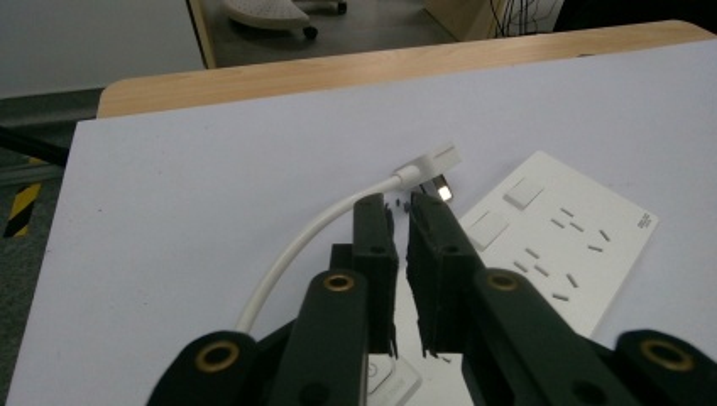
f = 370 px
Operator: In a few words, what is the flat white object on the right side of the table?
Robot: A panel with power sockets
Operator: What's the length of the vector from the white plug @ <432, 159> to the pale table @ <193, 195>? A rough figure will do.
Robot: Approx. 6in.
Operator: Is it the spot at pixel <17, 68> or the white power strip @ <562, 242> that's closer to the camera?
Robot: The white power strip @ <562, 242>.
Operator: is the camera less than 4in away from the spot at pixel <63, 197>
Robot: Nope.
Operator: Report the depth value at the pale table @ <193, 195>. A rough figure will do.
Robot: Approx. 10in.
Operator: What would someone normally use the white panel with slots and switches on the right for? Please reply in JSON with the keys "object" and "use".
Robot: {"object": "power socket panel", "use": "plugging in electrical devices to give them power"}
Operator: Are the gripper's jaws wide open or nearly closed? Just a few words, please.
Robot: Nearly closed, with a narrow gap
